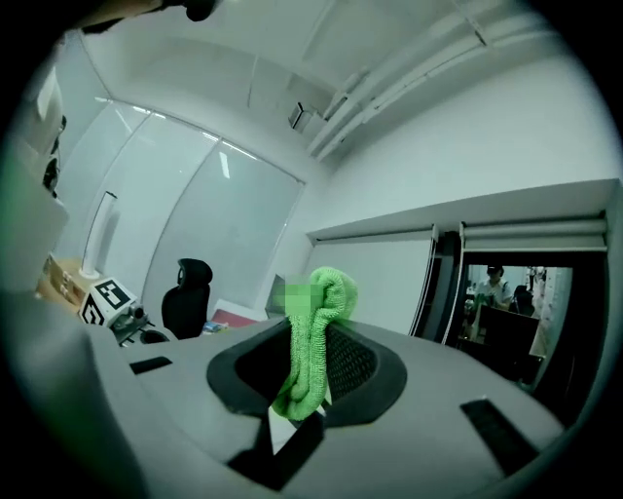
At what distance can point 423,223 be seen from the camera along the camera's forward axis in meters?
0.66

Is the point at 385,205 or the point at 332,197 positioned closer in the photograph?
the point at 385,205

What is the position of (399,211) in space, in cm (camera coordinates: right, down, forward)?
(45.0, -18.0, 67.9)

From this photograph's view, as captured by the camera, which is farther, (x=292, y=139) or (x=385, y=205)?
(x=292, y=139)

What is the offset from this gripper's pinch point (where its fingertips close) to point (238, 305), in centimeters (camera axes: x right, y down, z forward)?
(-74.9, 55.7, 125.0)

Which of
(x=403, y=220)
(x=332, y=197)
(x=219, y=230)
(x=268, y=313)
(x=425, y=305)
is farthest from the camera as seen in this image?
(x=332, y=197)

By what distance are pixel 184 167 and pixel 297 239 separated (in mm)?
1510

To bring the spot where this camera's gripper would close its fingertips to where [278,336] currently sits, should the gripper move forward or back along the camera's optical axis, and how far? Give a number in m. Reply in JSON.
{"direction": "back", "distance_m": 0.025}

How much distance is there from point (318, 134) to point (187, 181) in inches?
59.94

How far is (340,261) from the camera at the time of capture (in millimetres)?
1186

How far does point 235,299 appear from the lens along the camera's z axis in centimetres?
137.8

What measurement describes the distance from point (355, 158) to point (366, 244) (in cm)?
113.5

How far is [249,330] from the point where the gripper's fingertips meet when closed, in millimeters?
43

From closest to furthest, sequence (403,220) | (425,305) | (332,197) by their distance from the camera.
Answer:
(425,305) < (403,220) < (332,197)

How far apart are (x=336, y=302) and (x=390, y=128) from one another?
174.4cm

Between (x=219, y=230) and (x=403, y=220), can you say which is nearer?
(x=403, y=220)

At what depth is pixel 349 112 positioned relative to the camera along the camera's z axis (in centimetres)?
108.7

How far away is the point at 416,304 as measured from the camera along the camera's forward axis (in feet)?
1.84

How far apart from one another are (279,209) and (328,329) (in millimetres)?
1652

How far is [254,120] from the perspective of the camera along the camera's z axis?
1.44 metres

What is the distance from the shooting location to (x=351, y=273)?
3.344 ft

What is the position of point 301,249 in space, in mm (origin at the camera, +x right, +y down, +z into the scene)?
(-123, 34, 1706)

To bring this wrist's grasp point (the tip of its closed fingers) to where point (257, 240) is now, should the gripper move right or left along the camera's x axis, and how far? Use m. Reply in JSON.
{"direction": "left", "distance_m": 0.572}

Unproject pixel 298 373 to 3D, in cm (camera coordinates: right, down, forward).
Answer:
(-1.0, 9.7, 9.1)

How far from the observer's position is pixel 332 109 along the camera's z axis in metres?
1.29

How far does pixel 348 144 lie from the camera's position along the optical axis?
1832 millimetres

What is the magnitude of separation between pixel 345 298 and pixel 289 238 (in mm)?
1594
